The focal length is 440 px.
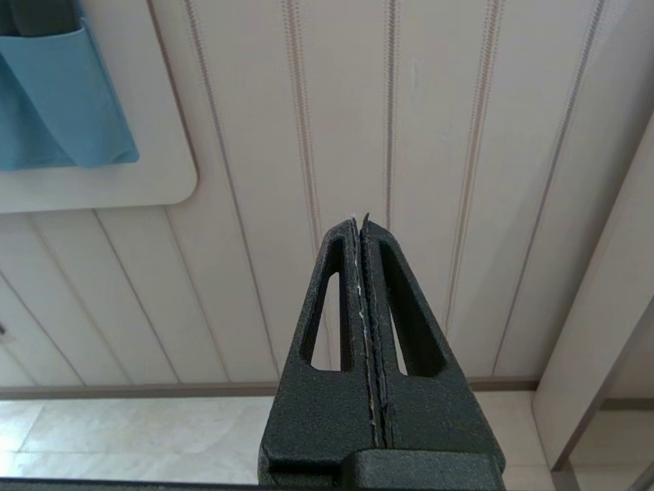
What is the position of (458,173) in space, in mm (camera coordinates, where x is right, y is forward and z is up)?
(209, 712, 114)

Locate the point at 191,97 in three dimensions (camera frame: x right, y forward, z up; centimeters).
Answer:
(-19.6, 63.5, 21.3)

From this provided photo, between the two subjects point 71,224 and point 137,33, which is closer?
point 137,33

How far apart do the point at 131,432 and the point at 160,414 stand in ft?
0.245

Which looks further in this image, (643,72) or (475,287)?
(475,287)

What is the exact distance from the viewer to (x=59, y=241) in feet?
2.616

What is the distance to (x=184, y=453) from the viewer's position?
985mm

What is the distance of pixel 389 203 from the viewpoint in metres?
0.750

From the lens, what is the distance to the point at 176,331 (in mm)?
958

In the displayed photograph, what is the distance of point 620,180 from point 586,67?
21.2 cm

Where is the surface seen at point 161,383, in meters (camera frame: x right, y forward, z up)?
(-0.412, 1.080, -0.343)

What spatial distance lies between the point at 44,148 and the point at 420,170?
568mm

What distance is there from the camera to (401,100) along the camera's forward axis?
2.097ft

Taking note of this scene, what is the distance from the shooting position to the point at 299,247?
812 mm

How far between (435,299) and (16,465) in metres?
1.033

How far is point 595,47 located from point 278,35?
0.421 meters

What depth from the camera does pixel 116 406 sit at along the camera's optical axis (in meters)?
1.082

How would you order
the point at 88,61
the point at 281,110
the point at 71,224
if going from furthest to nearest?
the point at 71,224 > the point at 281,110 > the point at 88,61

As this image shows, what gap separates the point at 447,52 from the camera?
0.597m

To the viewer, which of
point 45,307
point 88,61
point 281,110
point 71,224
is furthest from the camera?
point 45,307

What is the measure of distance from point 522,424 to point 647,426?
10.42 inches

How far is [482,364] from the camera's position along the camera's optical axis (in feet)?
3.352
